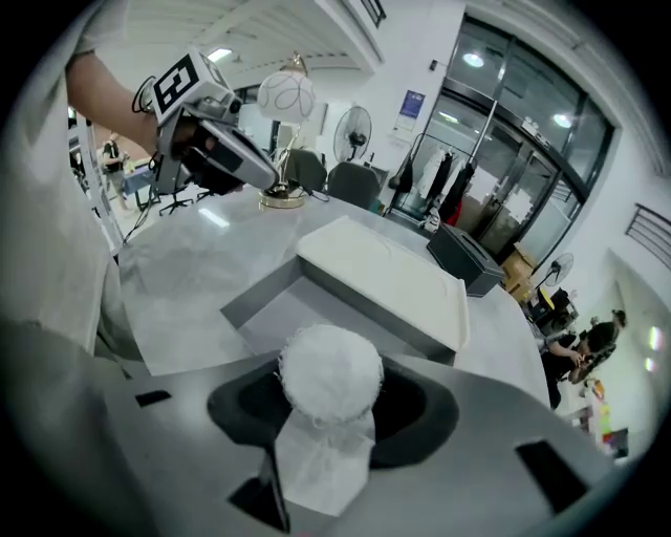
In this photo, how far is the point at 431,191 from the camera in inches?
80.00

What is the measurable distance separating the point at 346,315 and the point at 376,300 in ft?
0.212

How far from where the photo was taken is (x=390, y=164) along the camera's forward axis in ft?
7.509

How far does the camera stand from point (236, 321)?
0.543 feet

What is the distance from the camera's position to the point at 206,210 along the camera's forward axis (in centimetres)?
34.9

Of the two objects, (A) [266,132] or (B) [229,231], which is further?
(A) [266,132]

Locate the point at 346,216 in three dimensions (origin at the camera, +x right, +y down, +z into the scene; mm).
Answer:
(23, -104, 284)

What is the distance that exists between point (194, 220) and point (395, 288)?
46.4cm

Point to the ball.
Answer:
(329,370)

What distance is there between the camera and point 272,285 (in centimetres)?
19.5

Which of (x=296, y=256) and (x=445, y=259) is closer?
(x=296, y=256)

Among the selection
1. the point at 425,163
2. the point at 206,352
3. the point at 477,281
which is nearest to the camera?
the point at 206,352

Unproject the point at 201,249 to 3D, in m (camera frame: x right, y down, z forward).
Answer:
(-0.256, -0.046, 0.254)

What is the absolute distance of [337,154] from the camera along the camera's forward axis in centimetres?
218.1

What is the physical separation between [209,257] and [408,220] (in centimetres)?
326.0

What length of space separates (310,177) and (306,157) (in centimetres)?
16.9

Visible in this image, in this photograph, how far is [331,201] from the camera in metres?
0.554

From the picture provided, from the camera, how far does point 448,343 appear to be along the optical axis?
0.495 feet
